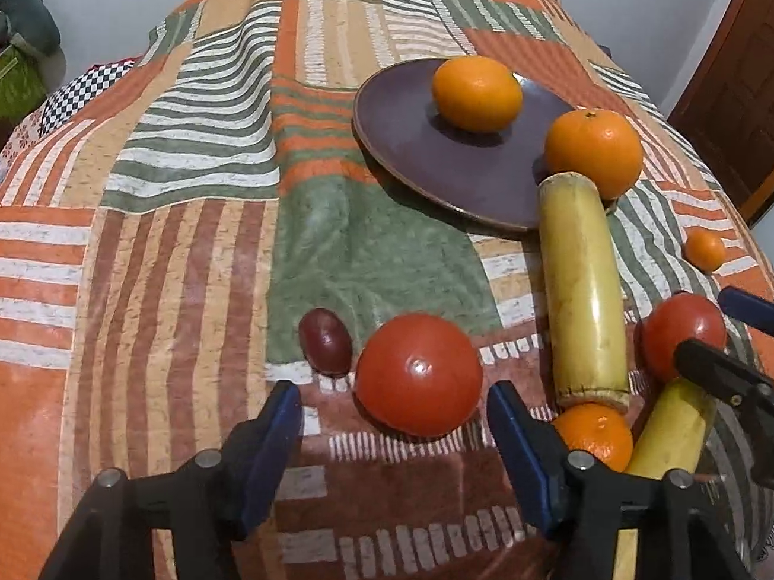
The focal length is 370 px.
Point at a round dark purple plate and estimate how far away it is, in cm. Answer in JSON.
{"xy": [487, 178], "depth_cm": 21.3}
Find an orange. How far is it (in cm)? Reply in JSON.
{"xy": [477, 95], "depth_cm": 20.2}
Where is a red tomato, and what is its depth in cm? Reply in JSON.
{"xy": [418, 381], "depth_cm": 11.5}
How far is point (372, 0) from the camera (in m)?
0.33
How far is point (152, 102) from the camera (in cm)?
21.9
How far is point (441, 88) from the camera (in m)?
0.21
